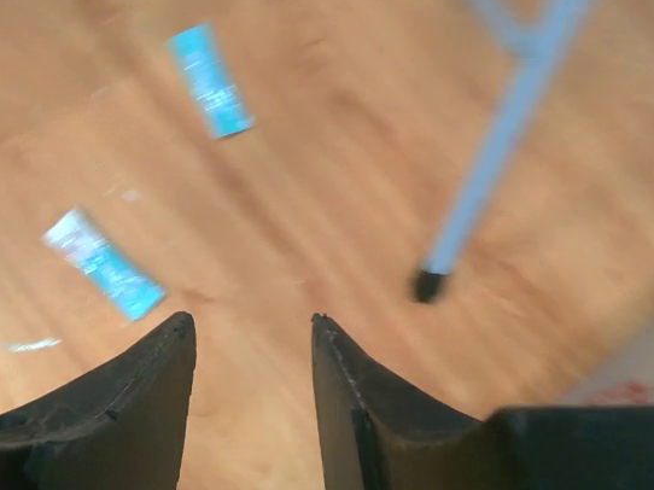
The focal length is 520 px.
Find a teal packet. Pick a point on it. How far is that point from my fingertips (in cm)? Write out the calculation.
Where the fingertips would meet: at (252, 327), depth ~ 14.9 cm
Teal packet: at (74, 237), depth ~ 31.0 cm
Forward = object depth - fingertip depth = 31.0 - 14.9 = 16.1 cm
Right of the fingertips ~ -11.4 cm
Down from the fingertips ~ -3.5 cm
Straight-line distance = sqrt(forward**2 + right**2 + down**2) = sqrt(16.1**2 + (-11.4)**2 + (-3.5)**2) = 20.0 cm
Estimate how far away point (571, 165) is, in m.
0.35
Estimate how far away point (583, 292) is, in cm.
34.3
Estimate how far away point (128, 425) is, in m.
0.09
